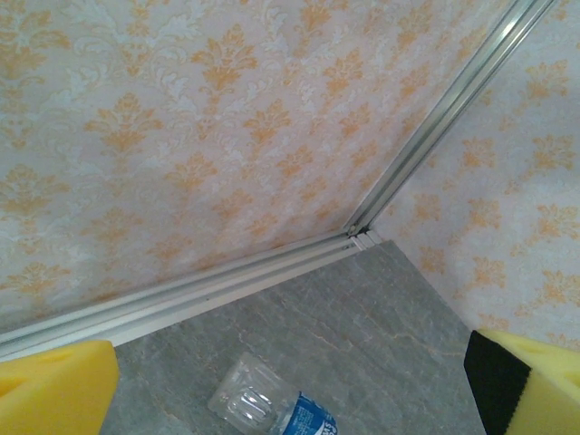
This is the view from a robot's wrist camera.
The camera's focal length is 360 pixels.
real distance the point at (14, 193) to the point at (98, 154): 6.7 centimeters
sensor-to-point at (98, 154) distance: 28.5 centimeters
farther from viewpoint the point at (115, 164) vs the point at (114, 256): the point at (114, 256)
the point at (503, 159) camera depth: 52.0 centimeters
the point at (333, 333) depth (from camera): 48.9 centimeters
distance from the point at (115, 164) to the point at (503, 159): 51.5 centimeters
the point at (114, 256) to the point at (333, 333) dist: 29.6 centimeters
